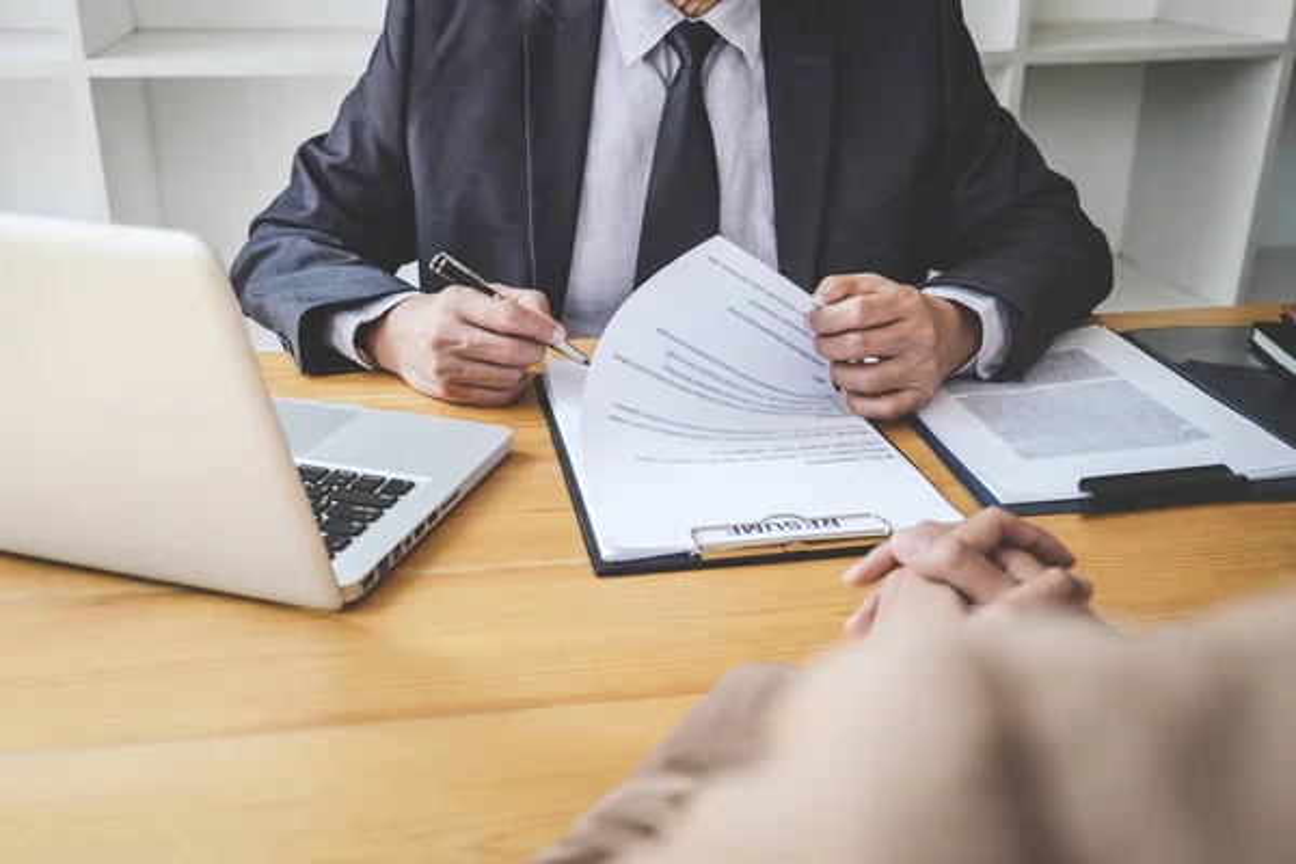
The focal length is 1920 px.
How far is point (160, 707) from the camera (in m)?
0.940
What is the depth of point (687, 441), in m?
1.181
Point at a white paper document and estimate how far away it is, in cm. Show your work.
Position in the image: (722, 415)
Edges: (549, 363), (955, 510)
Apparent size = sqrt((955 - 549)^2 + (510 - 363)^2) = 432 px
Real size: about 27.0 cm
Distance = focal length * real size / apparent size = 1920 * 27.0 / 432 = 120.0 cm
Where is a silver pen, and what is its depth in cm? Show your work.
Position in the image: (491, 292)
Edges: (433, 258), (588, 363)
Apparent size = sqrt((588 - 433)^2 + (363 - 258)^2) = 187 px
Real size: about 12.8 cm
Distance = focal length * real size / apparent size = 1920 * 12.8 / 187 = 131.4 cm
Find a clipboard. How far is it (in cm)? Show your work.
Position in the image: (726, 538)
Edges: (575, 504), (886, 538)
Apparent size = sqrt((886 - 575)^2 + (538 - 504)^2) = 313 px
Real size: about 17.5 cm
Distance = focal length * real size / apparent size = 1920 * 17.5 / 313 = 107.3 cm
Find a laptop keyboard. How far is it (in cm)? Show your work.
Position in the image: (348, 502)
Edges: (312, 506), (413, 487)
Apparent size = sqrt((413 - 312)^2 + (506 - 487)^2) = 103 px
Real size: about 5.9 cm
Distance = focal length * real size / apparent size = 1920 * 5.9 / 103 = 110.0 cm
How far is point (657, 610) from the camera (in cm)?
101.8
